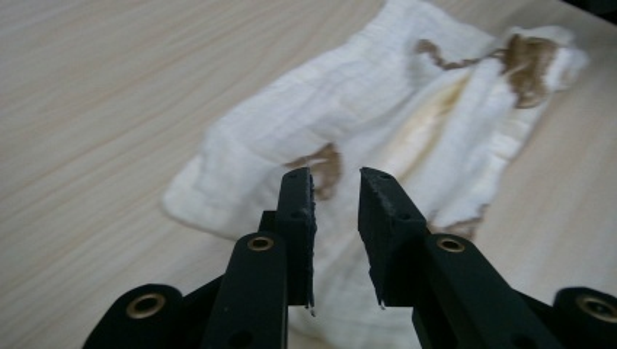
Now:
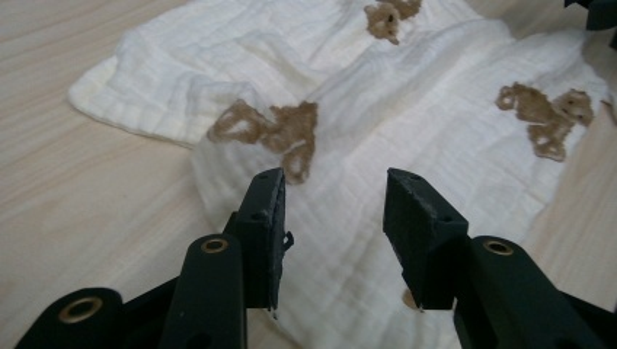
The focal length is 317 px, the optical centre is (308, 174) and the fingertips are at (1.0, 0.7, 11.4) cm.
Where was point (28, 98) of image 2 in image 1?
[126, 206]
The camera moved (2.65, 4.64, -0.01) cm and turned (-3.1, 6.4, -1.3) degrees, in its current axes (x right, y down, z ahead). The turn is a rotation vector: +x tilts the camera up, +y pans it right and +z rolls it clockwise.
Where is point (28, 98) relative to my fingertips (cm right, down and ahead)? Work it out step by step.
Same point in image 1: (126, 206)
Lens distortion: small
Without the rotation = (126, 206) rotated by (3.1, -6.4, 1.3) degrees = (76, 186)
Parallax in y = 186 - 98 = 88 px
Pixels from centre = 186 - 174 = 12 px
Depth = (focal length * move down - pixels from centre * move ahead) / parallax = (317 * 4.64 - 12 * (-0.01)) / 88 = (1470.88 - (-0.12)) / 88 = 1471 / 88 = 16.7 cm
Right of the camera ~ -14.9 cm
Down from the camera ~ -4.1 cm
Offset = (right, down, depth) - fingertips = (-14.9, -4.1, 16.7) - (1.0, 0.7, 11.4) = (-15.9, -4.8, 5.3) cm
Is that point where the fingertips would close? no
